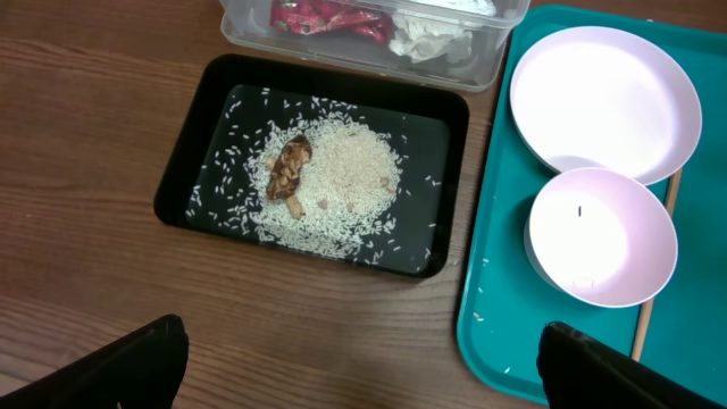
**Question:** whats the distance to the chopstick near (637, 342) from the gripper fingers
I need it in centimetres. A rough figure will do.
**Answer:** 34

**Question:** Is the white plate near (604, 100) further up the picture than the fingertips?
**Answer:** yes

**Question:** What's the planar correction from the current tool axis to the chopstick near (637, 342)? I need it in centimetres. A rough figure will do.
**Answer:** right 24, then down 18

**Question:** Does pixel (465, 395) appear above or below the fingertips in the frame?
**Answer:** below

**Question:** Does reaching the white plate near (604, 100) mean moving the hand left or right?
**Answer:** right

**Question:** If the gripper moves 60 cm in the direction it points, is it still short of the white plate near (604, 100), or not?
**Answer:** no

